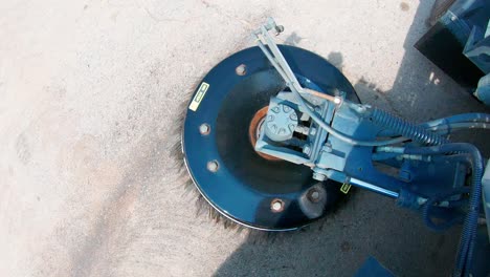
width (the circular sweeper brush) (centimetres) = 67
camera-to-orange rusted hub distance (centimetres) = 286
